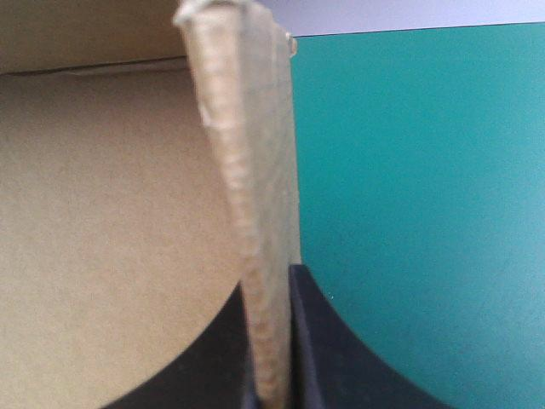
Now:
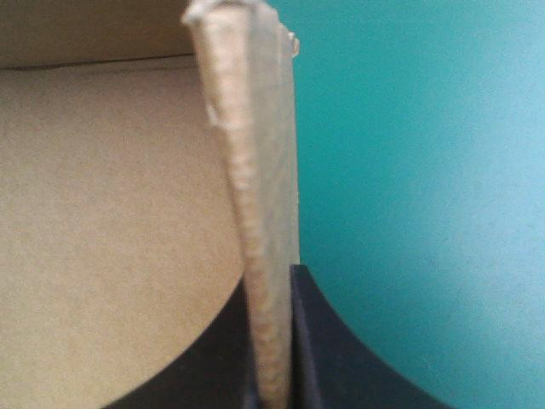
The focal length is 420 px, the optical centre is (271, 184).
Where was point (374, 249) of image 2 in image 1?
[447, 219]
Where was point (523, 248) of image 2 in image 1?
out of view
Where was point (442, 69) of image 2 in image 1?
[506, 89]
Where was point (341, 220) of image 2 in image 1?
[422, 199]
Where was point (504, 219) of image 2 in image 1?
out of view
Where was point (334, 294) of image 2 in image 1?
[415, 252]
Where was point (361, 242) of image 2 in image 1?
[437, 215]
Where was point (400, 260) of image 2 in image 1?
[468, 227]
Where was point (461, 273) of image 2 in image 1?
[515, 236]
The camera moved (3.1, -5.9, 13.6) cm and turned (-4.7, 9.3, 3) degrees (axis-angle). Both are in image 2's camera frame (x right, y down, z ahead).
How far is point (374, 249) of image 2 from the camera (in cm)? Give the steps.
Match in image 1: (447, 219)
Lens distortion: small
With the camera's turn undone = (447, 219) rotated by (4.7, -9.3, -3) degrees = (372, 176)
Disparity in y = 176 - 249 = -73 px
Pixels from centre = 176 - 184 = -8 px
Depth = (focal length * move down - pixels from centre * move ahead) / disparity = (420 * (-5.9) - (-8) * 13.6) / (-73) = (-2478 - (-108.8)) / (-73) = -2369.2 / (-73) = 32.5 cm
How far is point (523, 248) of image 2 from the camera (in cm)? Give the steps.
Match in image 1: out of view, so can't triangulate
Estimated depth ~ 28.4 cm
